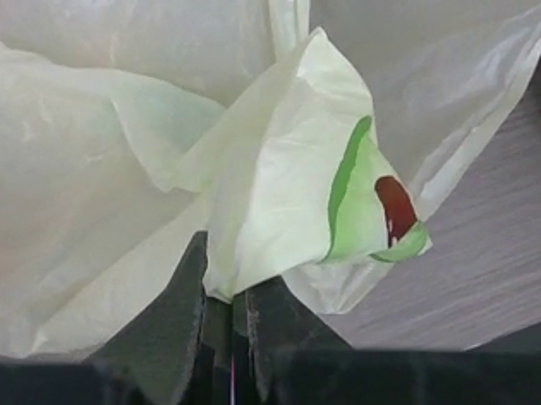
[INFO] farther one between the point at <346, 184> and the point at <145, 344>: the point at <346, 184>
